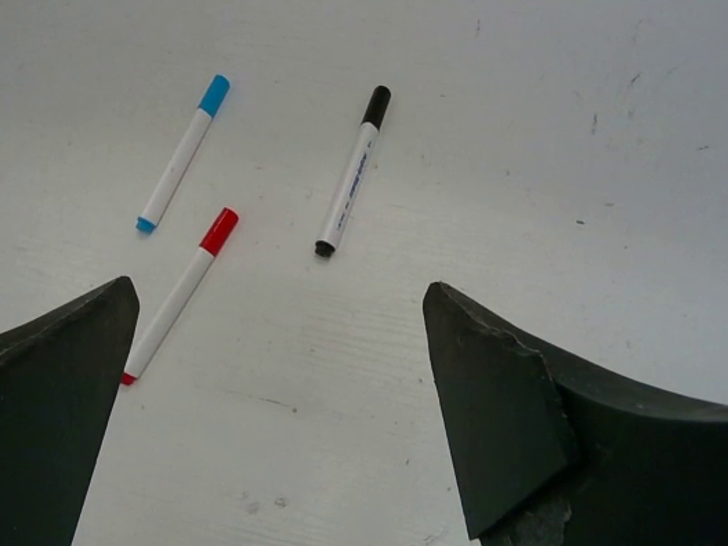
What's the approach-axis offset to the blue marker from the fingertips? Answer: 0.189 meters
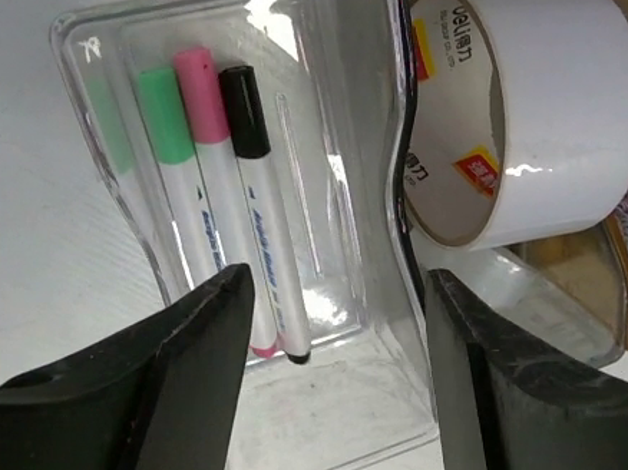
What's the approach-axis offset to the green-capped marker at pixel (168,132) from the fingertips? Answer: 0.057 meters
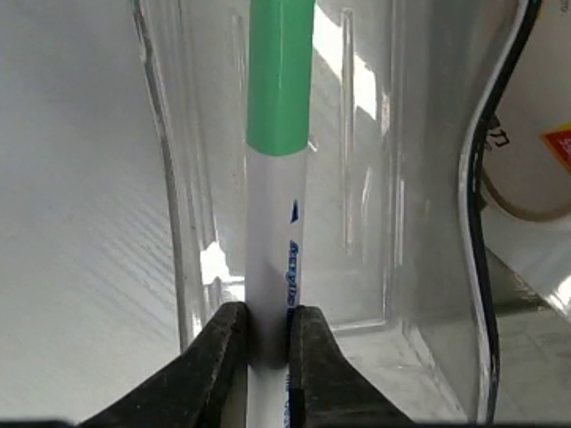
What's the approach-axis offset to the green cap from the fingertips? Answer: 0.019 meters
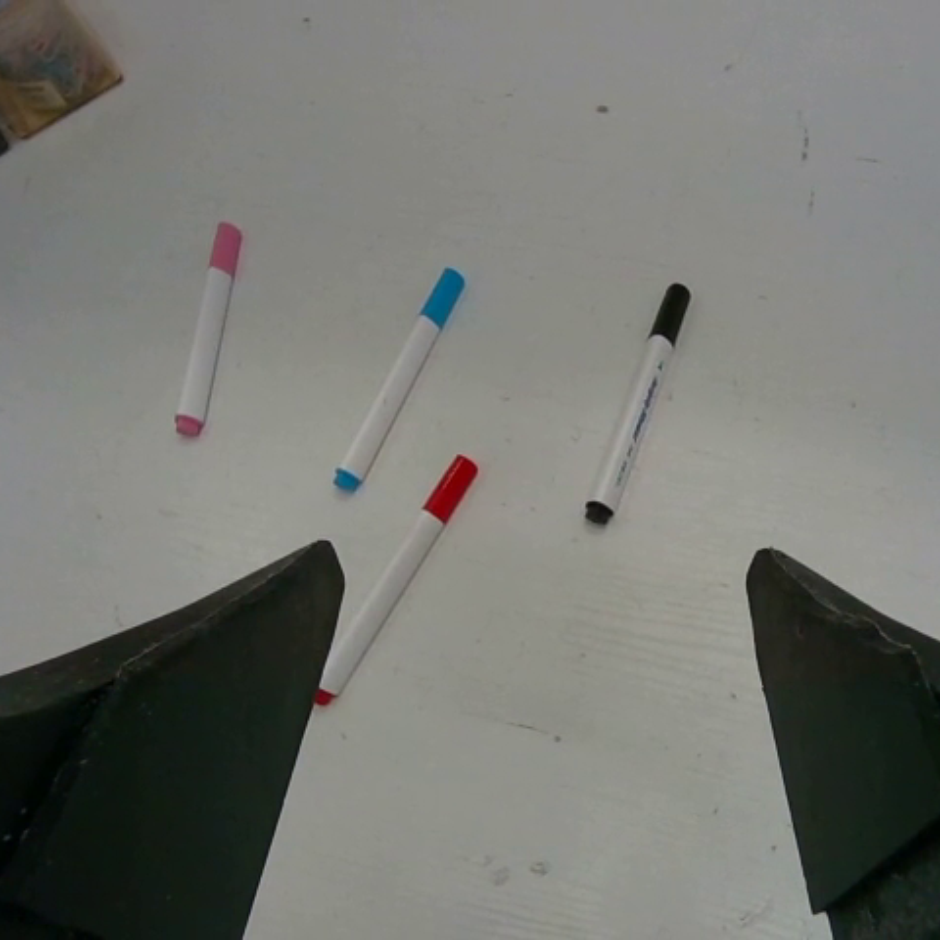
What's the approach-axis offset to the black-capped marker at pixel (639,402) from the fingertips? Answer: 0.168 meters
